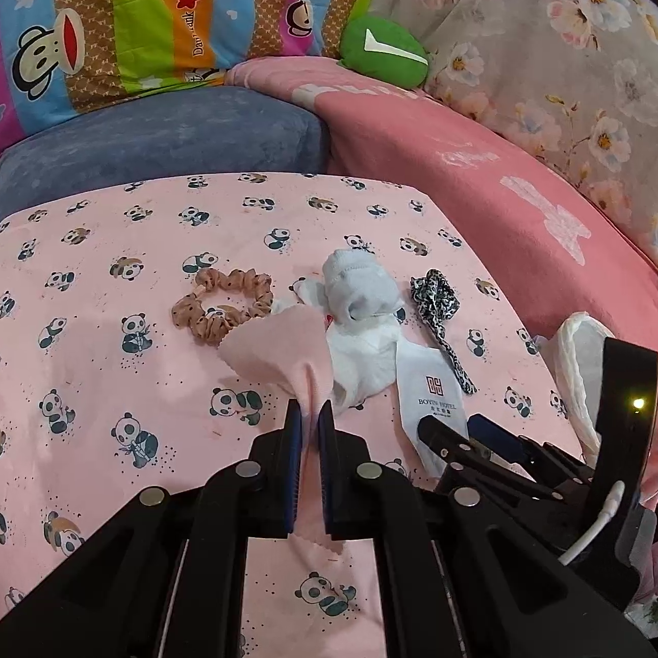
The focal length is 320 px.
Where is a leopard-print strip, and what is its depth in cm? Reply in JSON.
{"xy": [431, 293], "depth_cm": 25.3}
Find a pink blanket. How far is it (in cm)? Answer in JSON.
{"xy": [559, 260], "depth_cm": 36.6}
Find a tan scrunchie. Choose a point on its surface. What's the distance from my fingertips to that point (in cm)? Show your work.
Where the fingertips would meet: at (312, 411), depth ≈ 13.1 cm
Tan scrunchie: at (187, 313), depth ≈ 21.1 cm
Forward = object depth - fingertip depth = 21.1 - 13.1 = 8.0 cm
Right of the fingertips ≈ -8.8 cm
Down from the fingertips ≈ -4.6 cm
Total distance = √(forward² + right² + down²) = √(8.0² + (-8.8)² + (-4.6)²) = 12.8 cm
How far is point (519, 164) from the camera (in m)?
0.597
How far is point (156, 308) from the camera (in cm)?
22.5
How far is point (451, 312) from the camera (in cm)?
26.2
